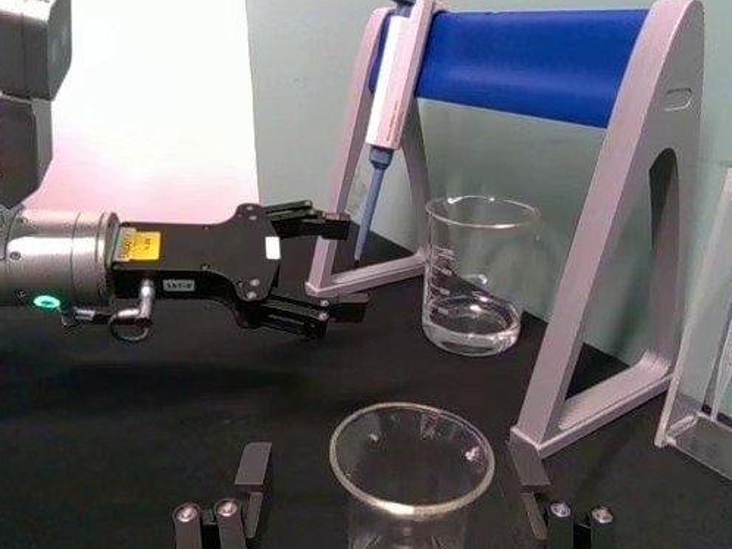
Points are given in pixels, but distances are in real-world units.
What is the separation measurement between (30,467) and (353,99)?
391mm

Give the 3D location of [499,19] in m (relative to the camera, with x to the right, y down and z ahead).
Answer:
(0.096, -0.184, 0.417)

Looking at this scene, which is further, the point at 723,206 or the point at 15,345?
the point at 15,345

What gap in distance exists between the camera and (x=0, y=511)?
0.326 metres

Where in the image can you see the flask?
(410,473)

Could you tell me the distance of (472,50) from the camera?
0.436 meters

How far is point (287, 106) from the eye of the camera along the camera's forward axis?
3.116 ft

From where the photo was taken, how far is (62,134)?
3.076 feet

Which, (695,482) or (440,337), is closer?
(695,482)

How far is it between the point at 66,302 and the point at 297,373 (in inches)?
7.38

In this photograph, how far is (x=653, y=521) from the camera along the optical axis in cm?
32.8

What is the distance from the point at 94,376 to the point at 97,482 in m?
0.126

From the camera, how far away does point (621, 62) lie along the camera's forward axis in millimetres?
339

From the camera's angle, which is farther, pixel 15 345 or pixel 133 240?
pixel 15 345

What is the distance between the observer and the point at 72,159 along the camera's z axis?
0.961m

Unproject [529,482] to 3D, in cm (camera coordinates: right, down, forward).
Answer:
(4.1, 5.3, 14.6)

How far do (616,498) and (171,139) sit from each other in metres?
0.921

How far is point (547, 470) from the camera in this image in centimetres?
36.7
